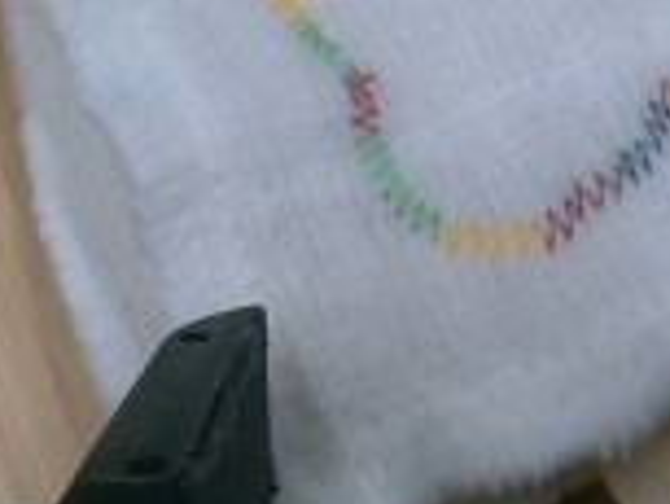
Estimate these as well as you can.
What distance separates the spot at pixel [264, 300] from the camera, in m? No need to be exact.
Estimated at 0.10m.
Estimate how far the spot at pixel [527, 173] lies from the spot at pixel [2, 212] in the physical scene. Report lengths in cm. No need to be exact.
Around 7cm.
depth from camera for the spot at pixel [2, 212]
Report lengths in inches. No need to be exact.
Approximately 5in.
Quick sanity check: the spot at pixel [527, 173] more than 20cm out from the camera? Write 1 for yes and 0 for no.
0
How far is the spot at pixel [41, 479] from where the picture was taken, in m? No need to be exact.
The spot at pixel [41, 479] sits about 0.12m away.
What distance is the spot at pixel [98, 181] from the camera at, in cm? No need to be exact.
Approximately 11cm.
